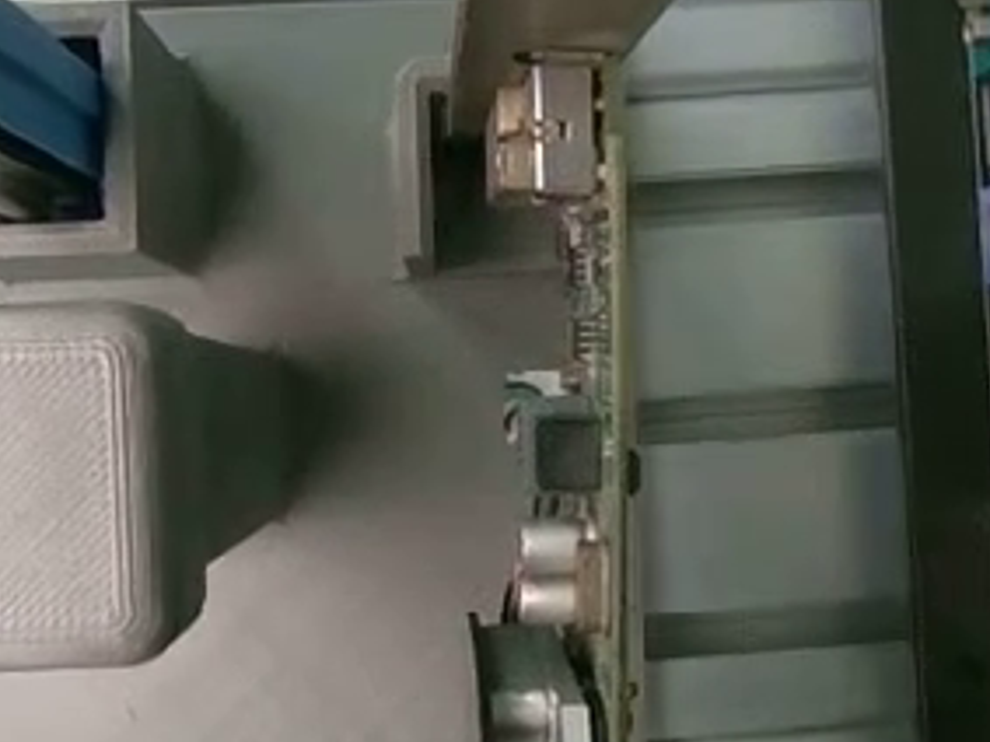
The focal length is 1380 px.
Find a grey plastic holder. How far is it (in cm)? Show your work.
Location: (33, 474)
Endpoints: (43, 305), (53, 665)
Apparent size = sqrt((53 - 43)**2 + (665 - 305)**2) = 360 px
Real size ~ 2.8 cm
Distance from the camera = focal length * real size / apparent size = 1380 * 2.8 / 360 = 10.7 cm
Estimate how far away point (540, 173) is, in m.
0.149
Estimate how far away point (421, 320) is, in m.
0.250
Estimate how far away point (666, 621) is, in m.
0.255
